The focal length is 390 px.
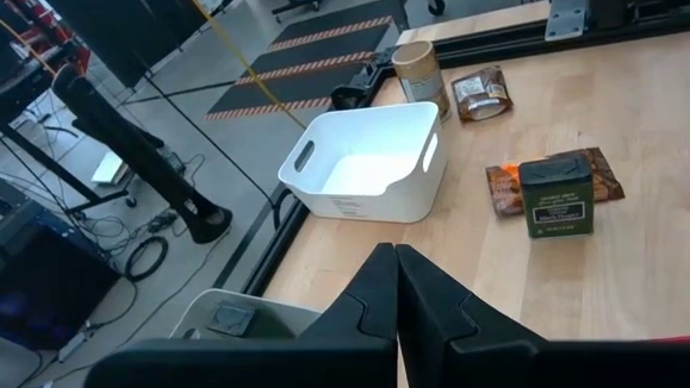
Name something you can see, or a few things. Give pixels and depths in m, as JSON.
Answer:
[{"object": "dark green tin", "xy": [555, 196], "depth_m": 0.336}]

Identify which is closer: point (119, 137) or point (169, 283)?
point (119, 137)

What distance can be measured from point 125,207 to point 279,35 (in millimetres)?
2315

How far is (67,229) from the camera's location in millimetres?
2134

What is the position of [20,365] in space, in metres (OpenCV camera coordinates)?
(-1.716, 0.913, 2.067)

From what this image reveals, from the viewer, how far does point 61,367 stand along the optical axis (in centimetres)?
191.7

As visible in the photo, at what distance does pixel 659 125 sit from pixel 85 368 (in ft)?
7.608

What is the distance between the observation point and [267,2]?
4.990 metres

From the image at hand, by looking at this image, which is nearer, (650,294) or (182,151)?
(650,294)

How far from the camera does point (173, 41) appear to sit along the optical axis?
5169 millimetres

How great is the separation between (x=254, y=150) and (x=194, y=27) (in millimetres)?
3809

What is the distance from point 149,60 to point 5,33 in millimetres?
2482

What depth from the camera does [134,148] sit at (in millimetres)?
1811

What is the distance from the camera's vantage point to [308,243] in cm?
52.0

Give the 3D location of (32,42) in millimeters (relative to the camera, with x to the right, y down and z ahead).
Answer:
(-2053, -1000, 2598)

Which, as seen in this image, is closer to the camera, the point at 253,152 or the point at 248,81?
the point at 253,152

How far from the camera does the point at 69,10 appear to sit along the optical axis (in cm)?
422.1

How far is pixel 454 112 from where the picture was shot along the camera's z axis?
0.581 meters
